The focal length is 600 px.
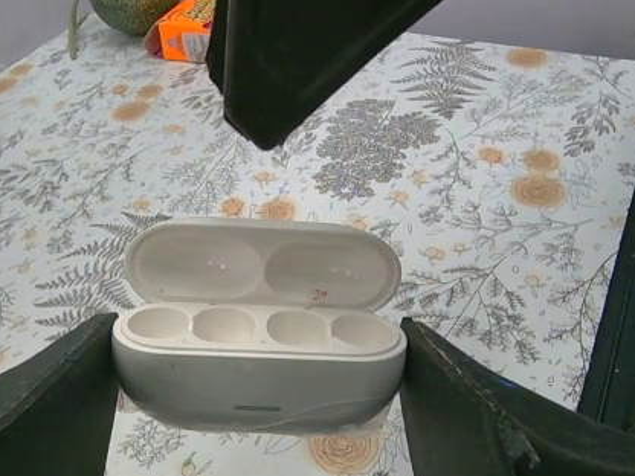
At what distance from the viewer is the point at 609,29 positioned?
65.4cm

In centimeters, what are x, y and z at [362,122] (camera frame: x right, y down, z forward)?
(4.1, -10.8, 57.1)

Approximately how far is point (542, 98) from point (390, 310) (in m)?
0.296

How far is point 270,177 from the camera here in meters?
0.519

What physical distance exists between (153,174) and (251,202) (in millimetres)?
105

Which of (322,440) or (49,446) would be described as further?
(322,440)

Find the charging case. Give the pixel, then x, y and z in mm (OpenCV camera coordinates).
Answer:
[249, 382], at (-15, 31, 126)

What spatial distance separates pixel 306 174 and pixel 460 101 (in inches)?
6.93

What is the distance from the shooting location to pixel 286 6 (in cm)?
10.5

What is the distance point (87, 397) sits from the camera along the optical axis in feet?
0.375

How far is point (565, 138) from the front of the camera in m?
0.530

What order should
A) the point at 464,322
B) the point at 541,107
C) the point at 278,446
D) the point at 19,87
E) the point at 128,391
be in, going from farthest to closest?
the point at 19,87, the point at 541,107, the point at 464,322, the point at 278,446, the point at 128,391

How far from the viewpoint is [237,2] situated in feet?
0.336

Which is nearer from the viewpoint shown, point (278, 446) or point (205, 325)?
point (205, 325)

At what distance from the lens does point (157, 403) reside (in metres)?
0.127

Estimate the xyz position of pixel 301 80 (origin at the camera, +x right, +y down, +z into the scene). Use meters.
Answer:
(-0.003, -0.029, 0.110)

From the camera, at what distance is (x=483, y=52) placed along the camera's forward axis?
65.1 centimetres

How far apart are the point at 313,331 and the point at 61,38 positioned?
78.4 centimetres
